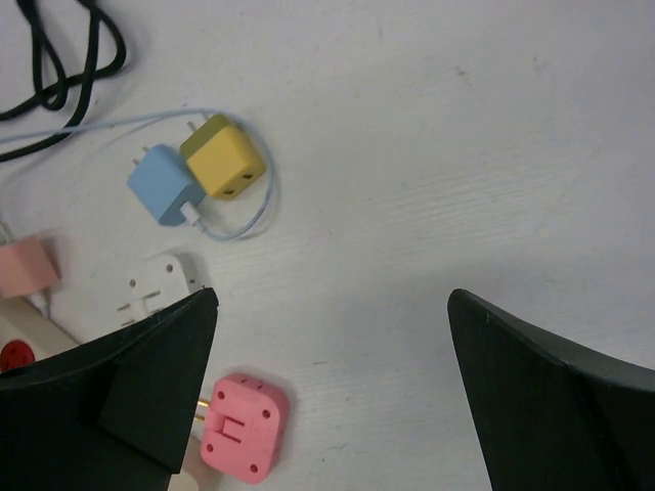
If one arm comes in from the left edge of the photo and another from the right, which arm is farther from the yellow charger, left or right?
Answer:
right
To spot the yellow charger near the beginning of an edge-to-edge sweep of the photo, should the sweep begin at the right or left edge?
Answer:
left
